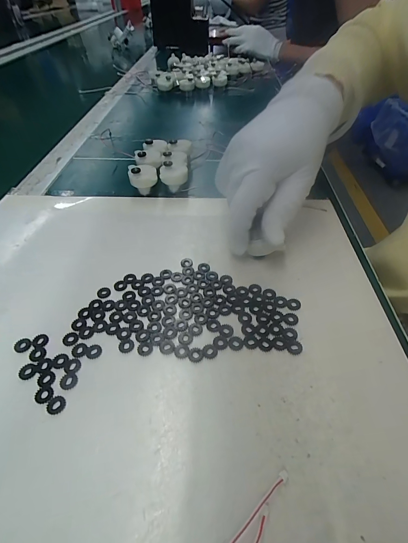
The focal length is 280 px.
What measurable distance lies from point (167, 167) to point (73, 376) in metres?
0.24

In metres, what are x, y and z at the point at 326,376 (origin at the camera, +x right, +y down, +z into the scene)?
(0.080, 0.069, 0.181)

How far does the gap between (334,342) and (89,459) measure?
17.1cm

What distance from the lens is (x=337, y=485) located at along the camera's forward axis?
14.4cm

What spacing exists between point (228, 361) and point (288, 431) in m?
0.05

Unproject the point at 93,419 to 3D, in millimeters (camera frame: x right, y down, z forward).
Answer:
(-67, 89, 167)

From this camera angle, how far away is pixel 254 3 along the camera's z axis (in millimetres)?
1724

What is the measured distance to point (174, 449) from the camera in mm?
156

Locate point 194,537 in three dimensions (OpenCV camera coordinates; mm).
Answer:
(-5, 127, 131)

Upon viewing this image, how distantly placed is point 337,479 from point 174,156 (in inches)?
13.19

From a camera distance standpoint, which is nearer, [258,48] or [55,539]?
[55,539]

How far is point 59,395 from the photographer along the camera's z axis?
174 mm

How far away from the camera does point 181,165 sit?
12.97 inches

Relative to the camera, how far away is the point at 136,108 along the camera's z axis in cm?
53.5

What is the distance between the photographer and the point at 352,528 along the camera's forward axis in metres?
0.13

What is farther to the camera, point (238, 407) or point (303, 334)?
point (303, 334)

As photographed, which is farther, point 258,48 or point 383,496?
point 258,48

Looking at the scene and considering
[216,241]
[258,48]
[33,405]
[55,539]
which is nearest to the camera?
[55,539]

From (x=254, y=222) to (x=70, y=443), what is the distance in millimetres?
195

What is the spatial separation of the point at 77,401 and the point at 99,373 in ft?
0.07

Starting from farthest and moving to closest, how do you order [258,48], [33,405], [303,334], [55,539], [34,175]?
[258,48], [34,175], [303,334], [33,405], [55,539]

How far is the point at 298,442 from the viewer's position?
0.519 ft

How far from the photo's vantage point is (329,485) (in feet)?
0.47
